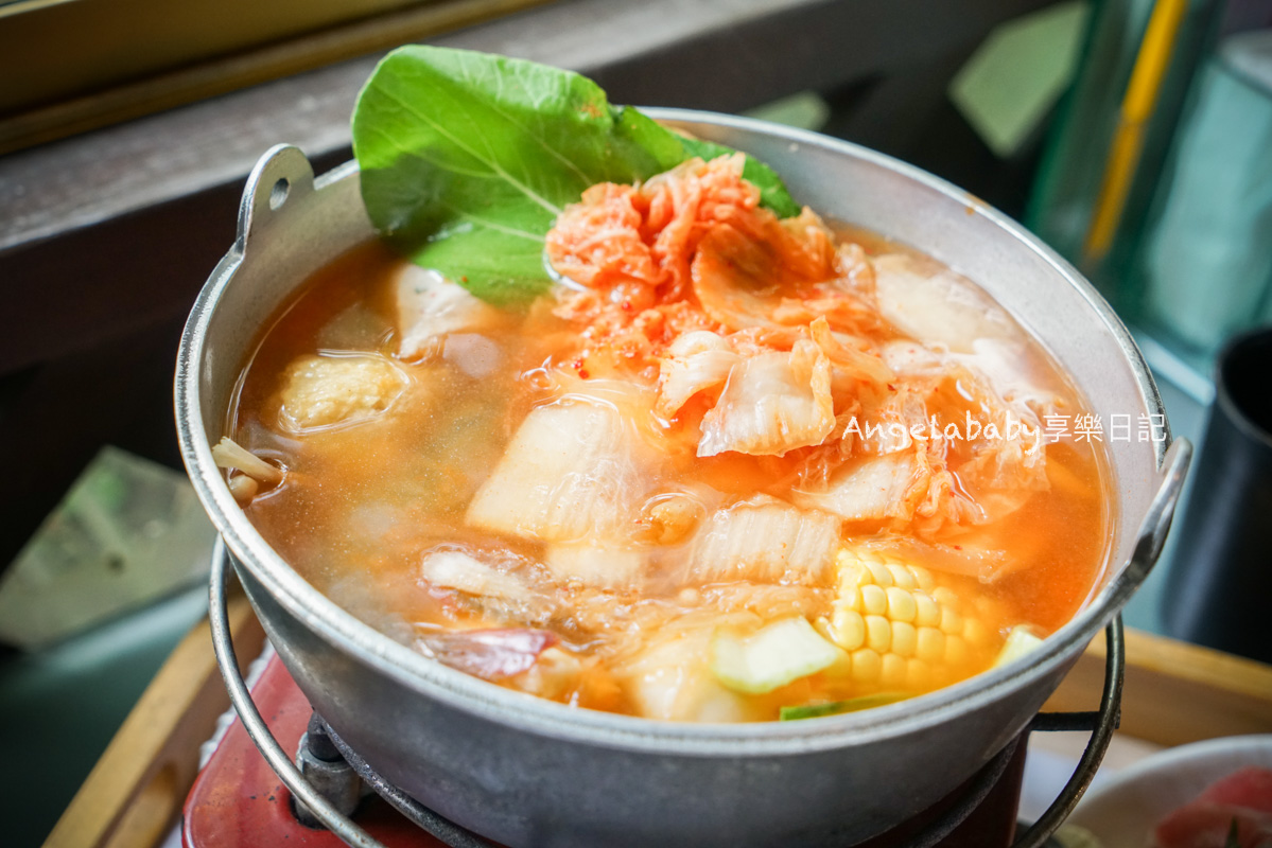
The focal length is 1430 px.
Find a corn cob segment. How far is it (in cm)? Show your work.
Location: (906, 624)
Endpoints: (837, 593), (990, 663)
Size in pixels = sqrt((990 - 837)^2 + (663 - 593)^2) = 168 px
Real size ≈ 4.0 cm
Depth = focal length * real size / size in pixels = 1430 * 4.0 / 168 = 34.0 cm
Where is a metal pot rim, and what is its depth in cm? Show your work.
Location: (588, 719)
Endpoints: (214, 520), (1137, 581)
Size in pixels = sqrt((1137 - 214)^2 + (581 - 520)^2) = 925 px
Real size ≈ 18.6 cm
Depth = focal length * real size / size in pixels = 1430 * 18.6 / 925 = 28.8 cm
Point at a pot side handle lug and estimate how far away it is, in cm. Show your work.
Location: (1154, 524)
Endpoints: (1118, 607), (1188, 441)
Size in pixels = sqrt((1188 - 1118)^2 + (607 - 441)^2) = 180 px
Real size ≈ 3.8 cm
Depth = focal length * real size / size in pixels = 1430 * 3.8 / 180 = 30.2 cm
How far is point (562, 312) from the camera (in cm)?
42.8
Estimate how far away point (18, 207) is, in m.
0.460
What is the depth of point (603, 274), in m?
0.425
